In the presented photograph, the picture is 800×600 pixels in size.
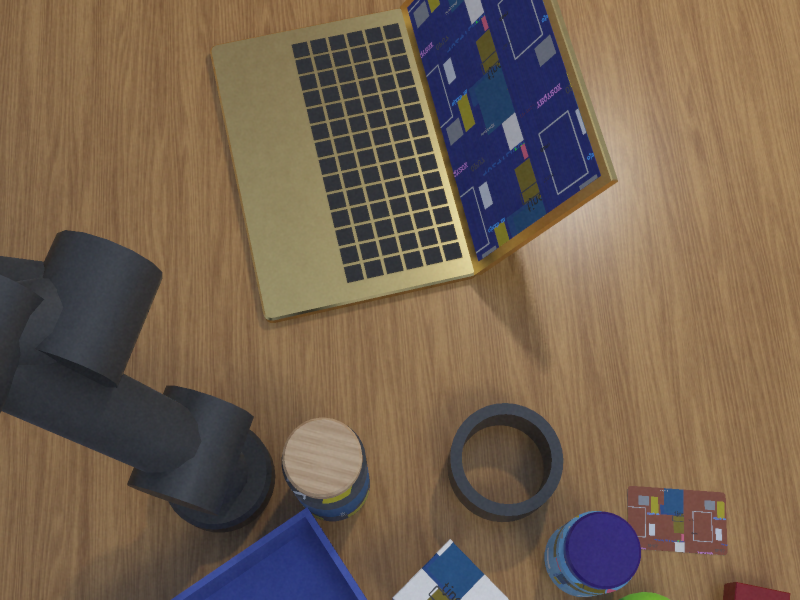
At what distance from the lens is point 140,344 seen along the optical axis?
92.1cm

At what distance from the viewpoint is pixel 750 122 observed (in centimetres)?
99.7

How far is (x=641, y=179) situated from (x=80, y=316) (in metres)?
0.59

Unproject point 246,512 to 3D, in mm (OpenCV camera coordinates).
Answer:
(-129, 179, 838)

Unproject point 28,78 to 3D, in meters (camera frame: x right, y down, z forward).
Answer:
(-0.376, -0.224, 1.009)

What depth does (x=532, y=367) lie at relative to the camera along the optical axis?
0.92 metres

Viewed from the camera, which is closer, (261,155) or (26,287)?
(26,287)

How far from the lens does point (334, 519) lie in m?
0.85

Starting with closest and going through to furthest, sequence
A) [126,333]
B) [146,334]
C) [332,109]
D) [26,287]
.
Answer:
[26,287], [126,333], [146,334], [332,109]

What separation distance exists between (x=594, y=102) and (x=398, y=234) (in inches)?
9.74

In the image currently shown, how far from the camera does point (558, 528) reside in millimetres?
861

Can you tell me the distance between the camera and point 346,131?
977 mm

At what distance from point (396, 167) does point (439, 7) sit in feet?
0.53

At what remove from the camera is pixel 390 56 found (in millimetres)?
1005

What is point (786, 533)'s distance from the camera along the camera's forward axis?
868mm

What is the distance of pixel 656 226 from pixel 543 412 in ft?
0.71

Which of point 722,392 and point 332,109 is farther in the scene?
point 332,109
